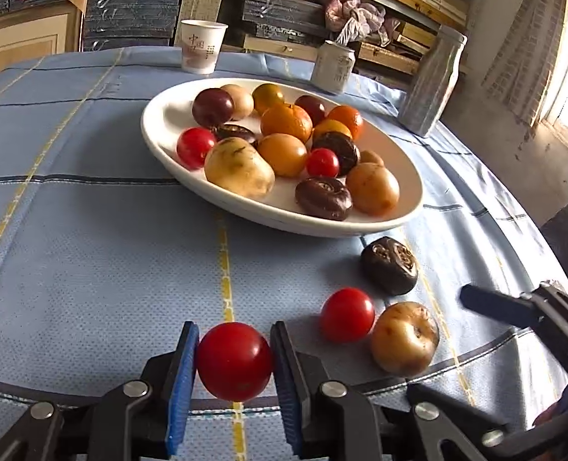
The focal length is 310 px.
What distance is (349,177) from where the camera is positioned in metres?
0.240

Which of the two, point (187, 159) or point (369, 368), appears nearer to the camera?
point (369, 368)

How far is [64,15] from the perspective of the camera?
73.5cm

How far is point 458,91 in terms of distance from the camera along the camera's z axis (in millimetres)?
1452

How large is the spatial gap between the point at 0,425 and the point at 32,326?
0.188 feet

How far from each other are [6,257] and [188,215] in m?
0.128

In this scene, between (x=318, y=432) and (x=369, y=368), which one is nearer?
(x=318, y=432)

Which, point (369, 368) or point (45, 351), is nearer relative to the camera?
point (45, 351)

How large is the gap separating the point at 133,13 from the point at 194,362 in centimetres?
135.4

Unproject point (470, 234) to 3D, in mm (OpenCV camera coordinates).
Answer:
(212, 0, 305)

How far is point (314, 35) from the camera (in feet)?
3.930

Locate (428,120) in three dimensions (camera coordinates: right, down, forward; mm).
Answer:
(263, -197, 485)

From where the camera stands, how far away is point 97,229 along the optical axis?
0.563ft

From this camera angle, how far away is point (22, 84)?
298mm

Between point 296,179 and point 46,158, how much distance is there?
217mm

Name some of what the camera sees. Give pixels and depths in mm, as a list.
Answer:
- red tomato (234, 362): 99 mm
- white oval plate (389, 222): 195 mm
- can (334, 65): 470 mm
- paper cup (203, 47): 398 mm
- tall silver carton (434, 80): 438 mm

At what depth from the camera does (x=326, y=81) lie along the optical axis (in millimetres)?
491

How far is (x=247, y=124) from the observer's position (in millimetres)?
308
